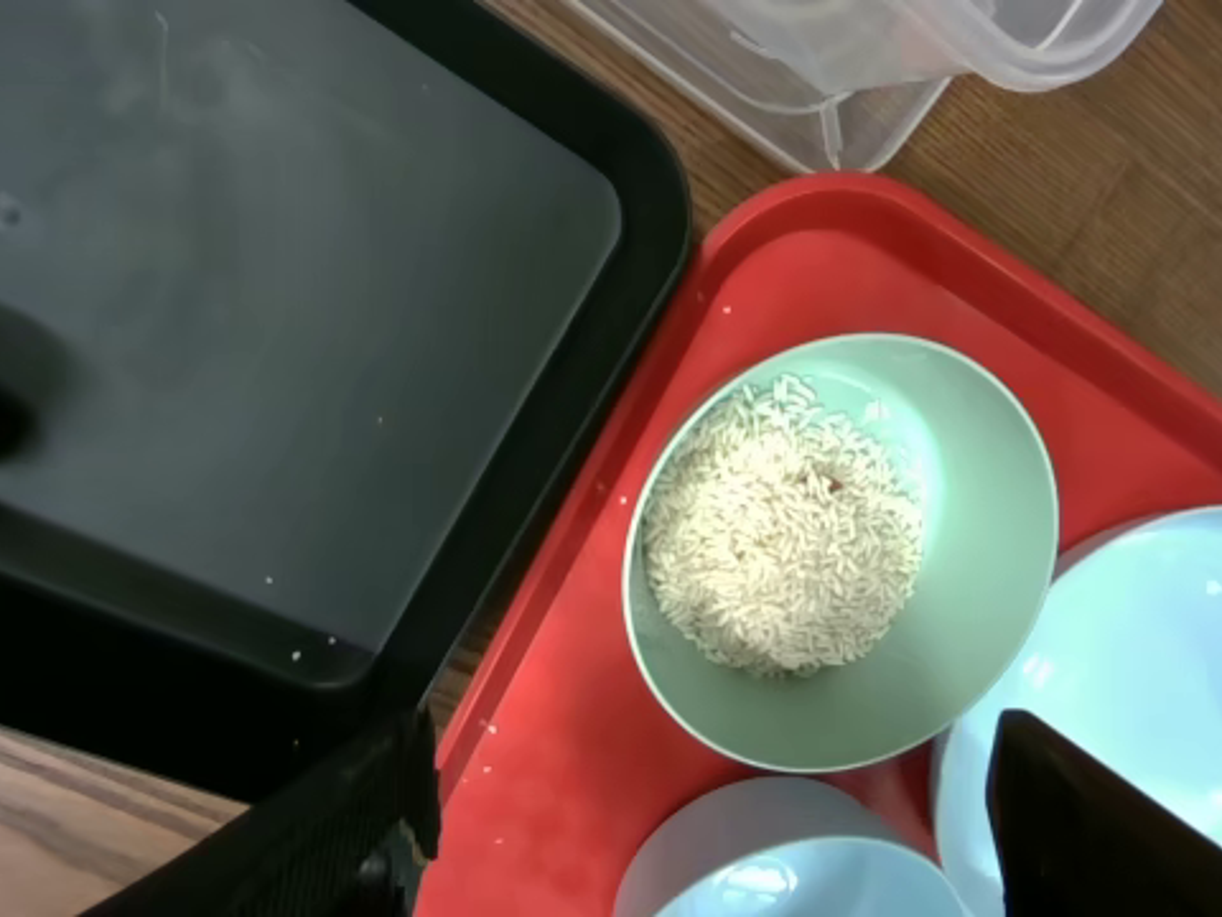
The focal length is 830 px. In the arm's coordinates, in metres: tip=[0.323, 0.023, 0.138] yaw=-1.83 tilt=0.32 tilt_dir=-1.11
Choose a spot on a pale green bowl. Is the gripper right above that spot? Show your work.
Pale green bowl: pixel (843, 551)
Going straight down, the gripper lands at: (594, 469)
Gap right in the image ≈ 0.073 m
Gap up in the image ≈ -0.029 m
Image right, in the arm's axes = (cos(yaw), sin(yaw)) = (cos(-1.83), sin(-1.83)) = (-0.256, -0.967)
Image up, in the arm's axes = (-sin(yaw), cos(yaw)) = (0.967, -0.256)
Move = gap right * image right + gap up * image up = 0.073 * (-0.256, -0.967) + (-0.029) * (0.967, -0.256) = (-0.047, -0.063) m
New position = tip + move = (0.323, 0.023) + (-0.047, -0.063) = (0.276, -0.040) m
Length of the move = sqrt((-0.047)^2 + (-0.063)^2) = 0.079 m
Lined up (within 0.02 m)? 0.079 >= 0.02, so no
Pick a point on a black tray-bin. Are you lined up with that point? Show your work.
Black tray-bin: pixel (238, 304)
Going straight down, the gripper lands at: (594, 469)
Gap right in the image ≈ -0.085 m
Gap up in the image ≈ 0.044 m
Image right, in the arm's axes = (cos(yaw), sin(yaw)) = (cos(-1.83), sin(-1.83)) = (-0.256, -0.967)
Image up, in the arm's axes = (-sin(yaw), cos(yaw)) = (0.967, -0.256)
Move = gap right * image right + gap up * image up = -0.085 * (-0.256, -0.967) + 0.044 * (0.967, -0.256) = (0.064, 0.071) m
New position = tip + move = (0.323, 0.023) + (0.064, 0.071) = (0.387, 0.094) m
Length of the move = sqrt(0.064^2 + 0.071^2) = 0.096 m
Lined up (within 0.02 m)? 0.096 >= 0.02, so no
